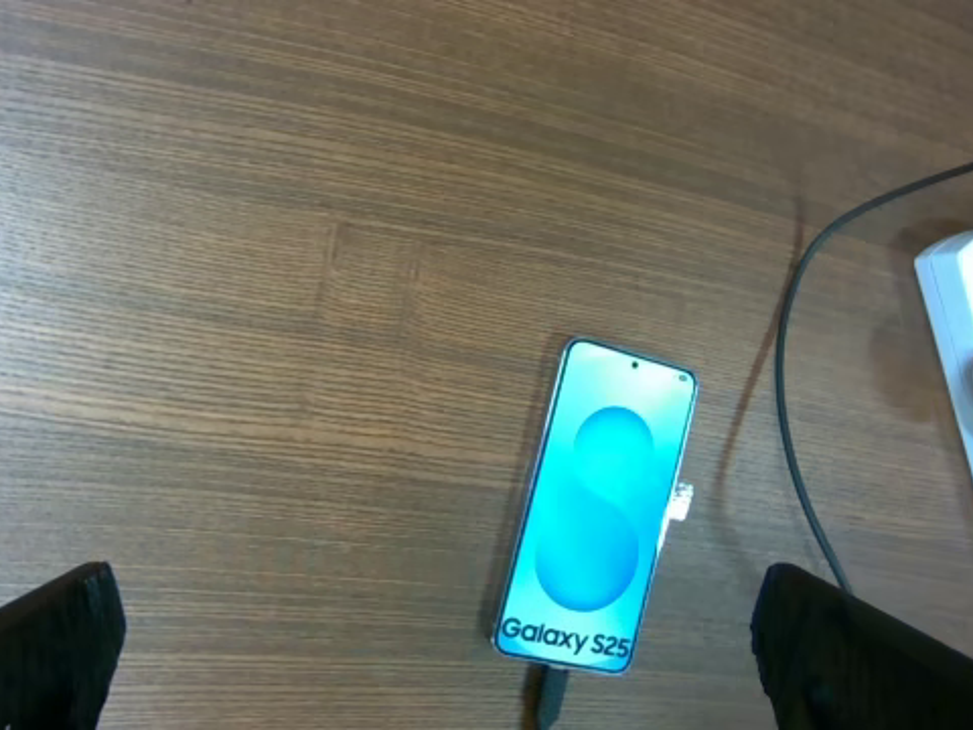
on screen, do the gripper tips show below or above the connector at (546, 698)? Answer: above
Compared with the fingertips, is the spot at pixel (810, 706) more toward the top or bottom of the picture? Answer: bottom
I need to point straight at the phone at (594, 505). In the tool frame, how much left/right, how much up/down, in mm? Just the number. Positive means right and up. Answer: +69, -117
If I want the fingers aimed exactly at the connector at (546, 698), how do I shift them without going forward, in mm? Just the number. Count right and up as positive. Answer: +47, -196
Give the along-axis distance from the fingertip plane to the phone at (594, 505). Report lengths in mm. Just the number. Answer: 171
